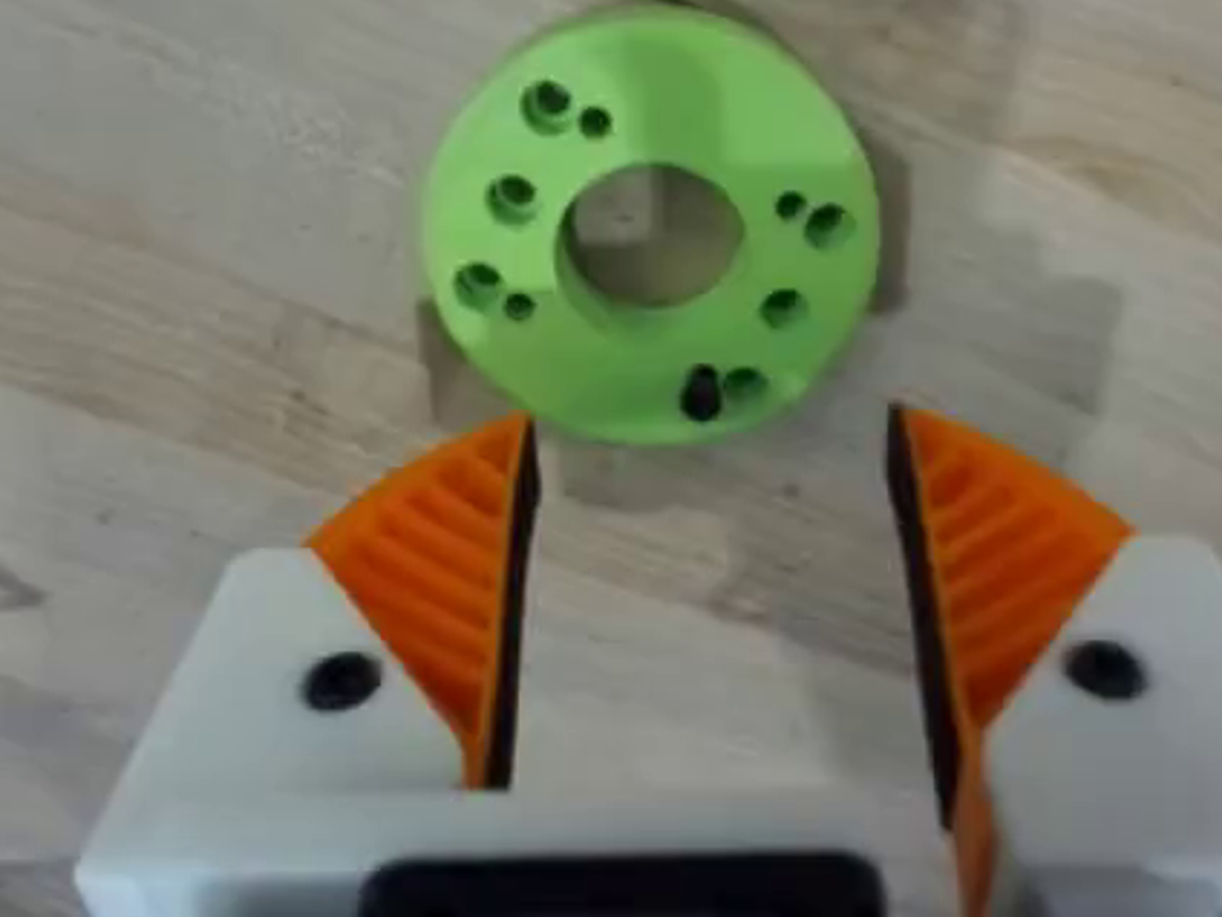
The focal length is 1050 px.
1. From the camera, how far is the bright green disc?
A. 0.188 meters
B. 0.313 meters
A.
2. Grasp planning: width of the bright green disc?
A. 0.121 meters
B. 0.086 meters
B.
